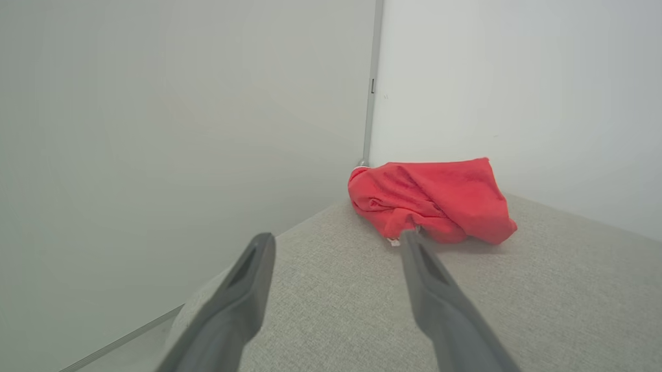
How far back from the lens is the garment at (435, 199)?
About 13.1 inches.

